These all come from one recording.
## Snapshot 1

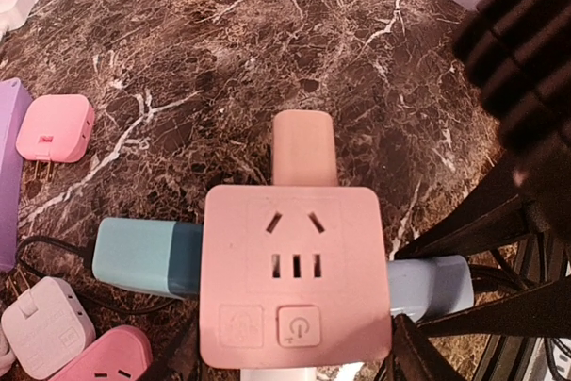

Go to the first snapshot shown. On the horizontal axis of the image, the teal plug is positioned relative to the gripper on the left.
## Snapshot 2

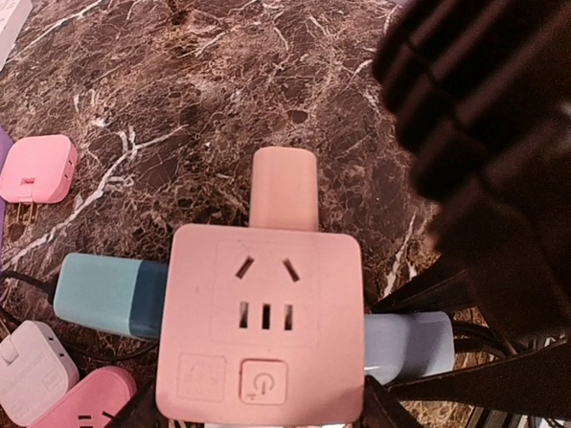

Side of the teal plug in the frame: left.
